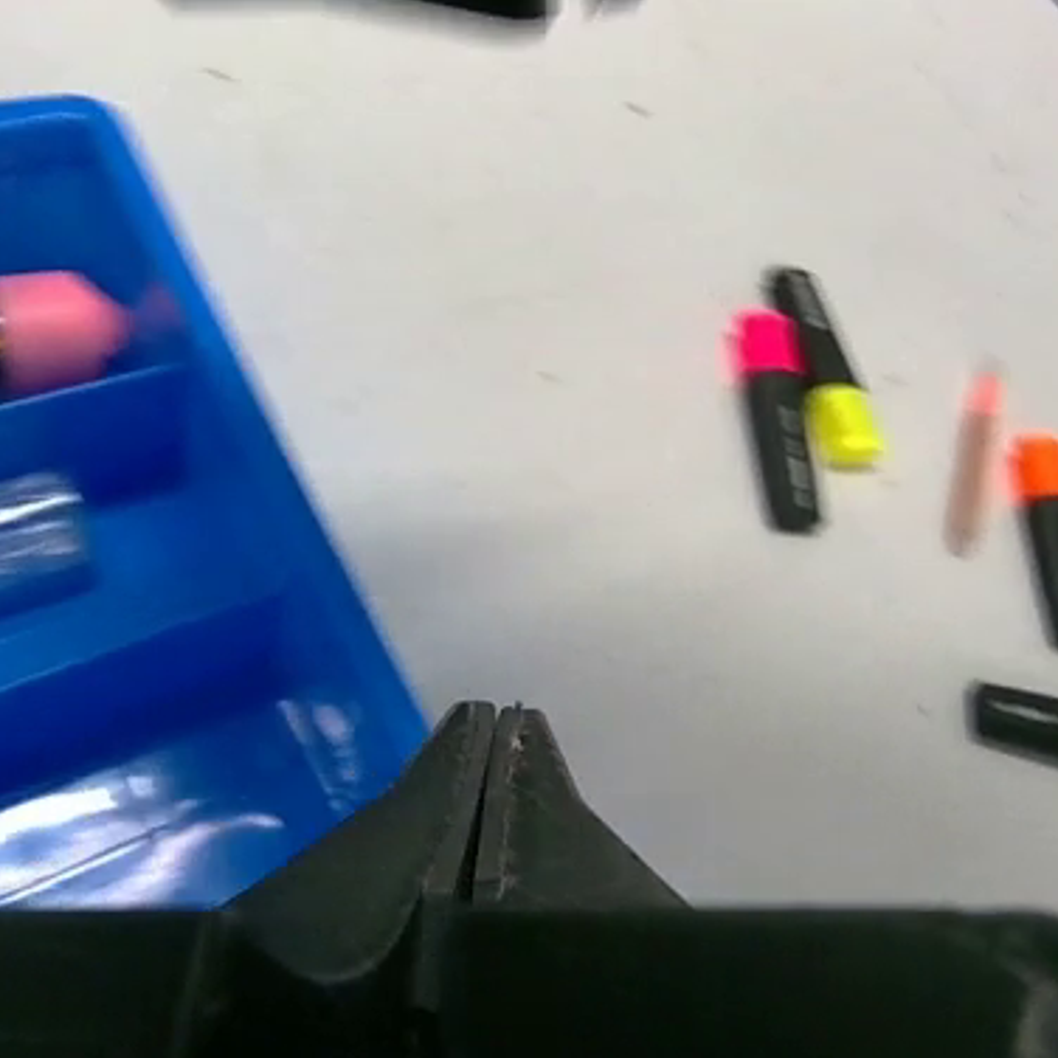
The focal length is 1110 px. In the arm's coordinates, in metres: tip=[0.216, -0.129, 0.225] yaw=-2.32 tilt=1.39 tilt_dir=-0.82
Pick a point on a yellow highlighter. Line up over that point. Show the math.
Yellow highlighter: at (842, 420)
Going straight down, the gripper lands at: (283, 982)
Error right in the image ≈ 0.213 m
Error up in the image ≈ 0.246 m
Image right, in the arm's axes = (cos(yaw), sin(yaw)) = (cos(-2.32), sin(-2.32)) = (-0.681, -0.732)
Image up, in the arm's axes = (-sin(yaw), cos(yaw)) = (0.732, -0.681)
Move = error right * image right + error up * image up = 0.213 * (-0.681, -0.732) + 0.246 * (0.732, -0.681) = (0.035, -0.323) m
Goal = tip + move = (0.216, -0.129) + (0.035, -0.323) = (0.251, -0.452) m
Length of the move = sqrt(0.035^2 + (-0.323)^2) = 0.325 m
Lined up to begin with (within 0.02 m)? 0.325 >= 0.02, so no
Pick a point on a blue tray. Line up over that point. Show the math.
Blue tray: at (142, 738)
Going straight down, the gripper lands at: (283, 982)
Error right in the image ≈ -0.052 m
Error up in the image ≈ 0.069 m
Image right, in the arm's axes = (cos(yaw), sin(yaw)) = (cos(-2.32), sin(-2.32)) = (-0.681, -0.732)
Image up, in the arm's axes = (-sin(yaw), cos(yaw)) = (0.732, -0.681)
Move = error right * image right + error up * image up = -0.052 * (-0.681, -0.732) + 0.069 * (0.732, -0.681) = (0.086, -0.009) m
Goal = tip + move = (0.216, -0.129) + (0.086, -0.009) = (0.302, -0.138) m
Length of the move = sqrt(0.086^2 + (-0.009)^2) = 0.086 m
Lined up to begin with (within 0.02 m)? 0.086 >= 0.02, so no
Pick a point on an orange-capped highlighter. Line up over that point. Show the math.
Orange-capped highlighter: at (1042, 457)
Going straight down, the gripper lands at: (283, 982)
Error right in the image ≈ 0.321 m
Error up in the image ≈ 0.251 m
Image right, in the arm's axes = (cos(yaw), sin(yaw)) = (cos(-2.32), sin(-2.32)) = (-0.681, -0.732)
Image up, in the arm's axes = (-sin(yaw), cos(yaw)) = (0.732, -0.681)
Move = error right * image right + error up * image up = 0.321 * (-0.681, -0.732) + 0.251 * (0.732, -0.681) = (-0.035, -0.406) m
Goal = tip + move = (0.216, -0.129) + (-0.035, -0.406) = (0.181, -0.535) m
Length of the move = sqrt((-0.035)^2 + (-0.406)^2) = 0.408 m
Lined up to begin with (within 0.02 m)? 0.408 >= 0.02, so no
